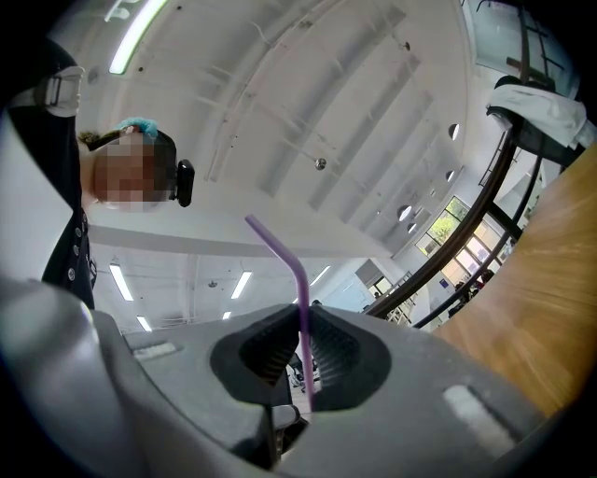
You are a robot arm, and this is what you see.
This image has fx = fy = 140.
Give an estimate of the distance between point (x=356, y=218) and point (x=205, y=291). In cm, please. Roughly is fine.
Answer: Roughly 566 centimetres.
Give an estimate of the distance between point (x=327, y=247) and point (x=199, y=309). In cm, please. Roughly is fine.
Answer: Roughly 522 centimetres.
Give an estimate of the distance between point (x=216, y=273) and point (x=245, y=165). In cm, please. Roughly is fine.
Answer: Roughly 300 centimetres.
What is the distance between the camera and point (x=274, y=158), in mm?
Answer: Roughly 2510 millimetres.
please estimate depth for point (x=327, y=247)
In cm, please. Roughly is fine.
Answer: Roughly 268 centimetres.
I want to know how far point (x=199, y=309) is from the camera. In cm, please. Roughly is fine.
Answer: Roughly 424 centimetres.
